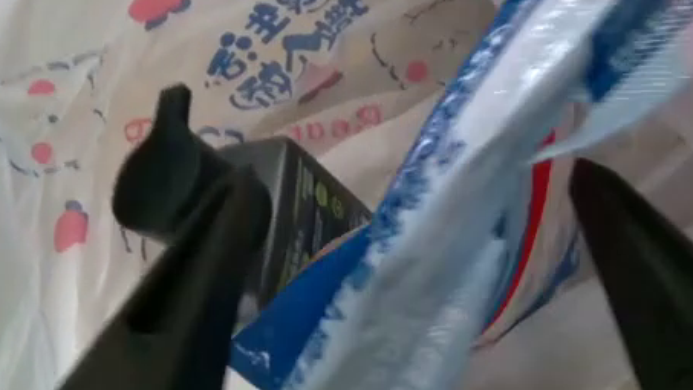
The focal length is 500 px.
Is the pump bottle at <289, 199> out past 26cm from the camera? True or false?

False

So how far away from us is pixel <383, 104> in this picture in centimetres?

26.5cm

From where this photo was taken, how far away is pixel <185, 49> in centimetres?

25.1cm

